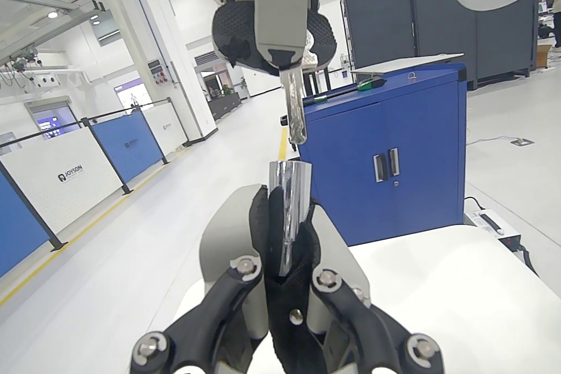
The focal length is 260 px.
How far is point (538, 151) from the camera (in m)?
1.85
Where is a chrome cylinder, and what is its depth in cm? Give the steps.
Pixel: (288, 175)
Edges: (290, 160), (290, 269)
Size in pixels = 269 - 160 = 109 px
True size ≈ 4.6 cm
Depth = focal length × true size / size in pixels = 260 × 4.6 / 109 = 11.0 cm
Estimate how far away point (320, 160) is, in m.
1.01
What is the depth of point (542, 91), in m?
2.90
